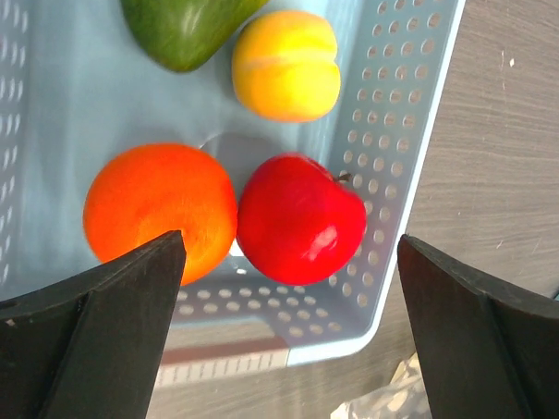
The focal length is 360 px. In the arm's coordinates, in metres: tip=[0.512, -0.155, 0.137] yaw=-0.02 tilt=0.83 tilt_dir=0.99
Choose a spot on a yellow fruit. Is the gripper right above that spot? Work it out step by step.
Yellow fruit: at (286, 76)
Where the gripper would land: (237, 209)
Error right in the image: about 0.026 m
Error up in the image: about 0.072 m
Image right, in the arm's axes = (cos(yaw), sin(yaw)) = (cos(-0.02), sin(-0.02)) = (1.000, -0.020)
Image up, in the arm's axes = (-sin(yaw), cos(yaw)) = (0.020, 1.000)
Move = error right * image right + error up * image up = 0.026 * (1.000, -0.020) + 0.072 * (0.020, 1.000) = (0.027, 0.071) m
Goal = tip + move = (0.512, -0.155) + (0.027, 0.071) = (0.539, -0.084) m
Distance to move = sqrt(0.027^2 + 0.071^2) = 0.076 m
Lined up (within 0.02 m)? 0.076 >= 0.02, so no
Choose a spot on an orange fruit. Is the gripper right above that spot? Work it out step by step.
Orange fruit: at (154, 190)
Where the gripper would land: (237, 209)
Error right in the image: about -0.043 m
Error up in the image: about 0.016 m
Image right, in the arm's axes = (cos(yaw), sin(yaw)) = (cos(-0.02), sin(-0.02)) = (1.000, -0.020)
Image up, in the arm's axes = (-sin(yaw), cos(yaw)) = (0.020, 1.000)
Move = error right * image right + error up * image up = -0.043 * (1.000, -0.020) + 0.016 * (0.020, 1.000) = (-0.043, 0.017) m
Goal = tip + move = (0.512, -0.155) + (-0.043, 0.017) = (0.469, -0.138) m
Distance to move = sqrt((-0.043)^2 + 0.017^2) = 0.046 m
Lined up (within 0.02 m)? 0.046 >= 0.02, so no
